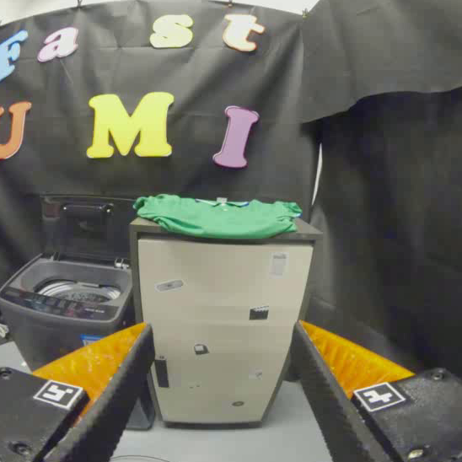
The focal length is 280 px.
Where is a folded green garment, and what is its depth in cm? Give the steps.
Pixel: (220, 217)
Opposite edges: (137, 213), (295, 222)
Span in pixels = √((295 − 137)² + (222 − 213)²) = 158 px
Real span ≈ 31.8 cm
Depth = focal length × real span / span in pixels = 280 × 31.8 / 158 = 56.4 cm
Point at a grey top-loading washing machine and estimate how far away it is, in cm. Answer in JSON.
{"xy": [62, 318], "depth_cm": 49.8}
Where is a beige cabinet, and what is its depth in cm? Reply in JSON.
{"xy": [222, 319], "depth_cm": 55.4}
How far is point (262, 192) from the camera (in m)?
1.207
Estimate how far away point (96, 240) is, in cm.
80.8
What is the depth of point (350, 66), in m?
0.616
